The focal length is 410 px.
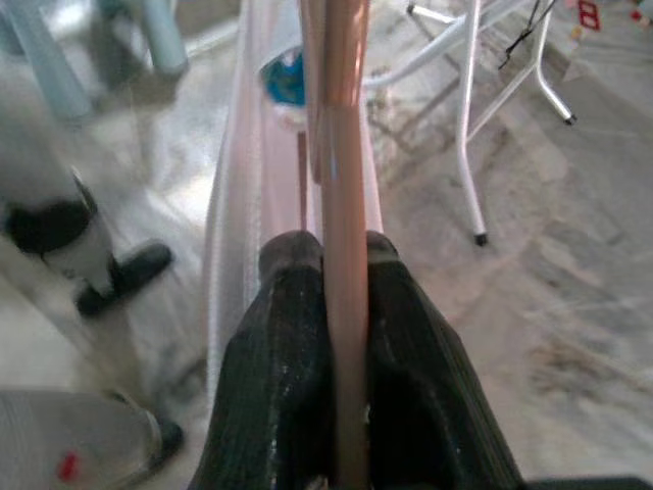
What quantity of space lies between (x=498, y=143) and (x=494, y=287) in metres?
0.419

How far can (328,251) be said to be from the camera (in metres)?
0.065

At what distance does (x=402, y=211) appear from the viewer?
3.223ft

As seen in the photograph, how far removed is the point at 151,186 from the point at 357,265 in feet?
3.015

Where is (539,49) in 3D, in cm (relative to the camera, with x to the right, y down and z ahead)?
(53.1, -48.1, 103.4)

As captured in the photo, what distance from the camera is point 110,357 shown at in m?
0.754

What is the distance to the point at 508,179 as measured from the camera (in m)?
1.079

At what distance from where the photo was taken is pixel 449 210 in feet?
3.306

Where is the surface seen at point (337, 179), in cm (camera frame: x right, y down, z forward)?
(0.2, -1.0, 6.4)

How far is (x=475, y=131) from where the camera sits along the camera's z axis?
109.3 centimetres

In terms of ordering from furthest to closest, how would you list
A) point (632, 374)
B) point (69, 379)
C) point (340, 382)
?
point (632, 374) → point (69, 379) → point (340, 382)

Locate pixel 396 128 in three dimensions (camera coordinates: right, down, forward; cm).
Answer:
(18.2, -29.7, 108.4)

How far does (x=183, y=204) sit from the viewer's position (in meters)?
0.888

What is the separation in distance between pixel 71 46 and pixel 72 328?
685mm

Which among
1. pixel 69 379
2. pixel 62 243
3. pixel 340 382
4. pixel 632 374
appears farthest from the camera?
pixel 632 374

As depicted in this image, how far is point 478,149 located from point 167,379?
3.009 ft

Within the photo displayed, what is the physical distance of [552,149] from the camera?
1.153 metres

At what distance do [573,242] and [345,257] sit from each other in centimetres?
115.2

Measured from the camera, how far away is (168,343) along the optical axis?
777 mm

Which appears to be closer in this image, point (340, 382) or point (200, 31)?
point (340, 382)

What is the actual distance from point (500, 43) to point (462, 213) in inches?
26.52

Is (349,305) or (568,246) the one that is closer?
(349,305)

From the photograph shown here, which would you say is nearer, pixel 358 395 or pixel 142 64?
pixel 358 395
